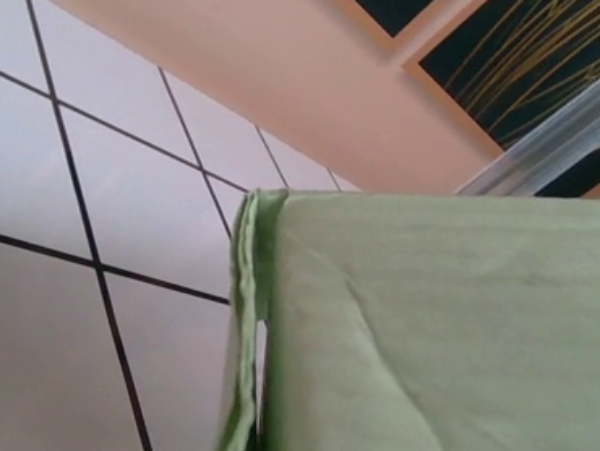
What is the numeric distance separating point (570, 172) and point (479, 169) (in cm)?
9.4

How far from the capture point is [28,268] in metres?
0.210

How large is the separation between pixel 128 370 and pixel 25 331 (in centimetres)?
4.0

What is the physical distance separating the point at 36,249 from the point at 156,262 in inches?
2.44

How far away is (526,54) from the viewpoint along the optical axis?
0.624 m

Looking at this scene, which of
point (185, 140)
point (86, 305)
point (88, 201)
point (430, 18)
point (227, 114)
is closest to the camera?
point (86, 305)

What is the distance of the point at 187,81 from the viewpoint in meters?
0.453

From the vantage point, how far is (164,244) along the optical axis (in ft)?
0.945

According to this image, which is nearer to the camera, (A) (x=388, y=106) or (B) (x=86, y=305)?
(B) (x=86, y=305)

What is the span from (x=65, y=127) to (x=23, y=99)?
0.022m

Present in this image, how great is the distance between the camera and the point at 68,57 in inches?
13.16

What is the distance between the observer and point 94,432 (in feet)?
0.611

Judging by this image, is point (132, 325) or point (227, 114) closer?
point (132, 325)

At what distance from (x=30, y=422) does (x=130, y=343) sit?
2.29 inches

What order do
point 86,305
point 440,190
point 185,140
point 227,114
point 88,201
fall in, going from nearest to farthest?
point 86,305
point 88,201
point 185,140
point 227,114
point 440,190

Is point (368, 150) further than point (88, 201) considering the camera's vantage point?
Yes

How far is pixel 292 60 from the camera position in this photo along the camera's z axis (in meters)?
0.513

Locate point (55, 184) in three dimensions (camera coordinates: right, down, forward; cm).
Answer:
(-9.9, -1.7, 25.4)

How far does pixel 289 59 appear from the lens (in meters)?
0.510

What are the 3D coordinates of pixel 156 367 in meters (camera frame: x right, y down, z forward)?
(-0.052, 0.052, 0.227)

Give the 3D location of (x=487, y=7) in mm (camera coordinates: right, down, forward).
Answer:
(154, -179, 559)

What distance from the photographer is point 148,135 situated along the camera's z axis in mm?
347
